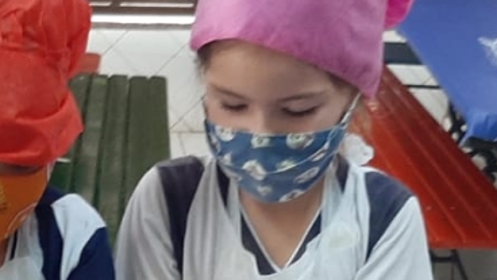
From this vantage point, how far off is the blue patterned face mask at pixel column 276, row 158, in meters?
1.57 m
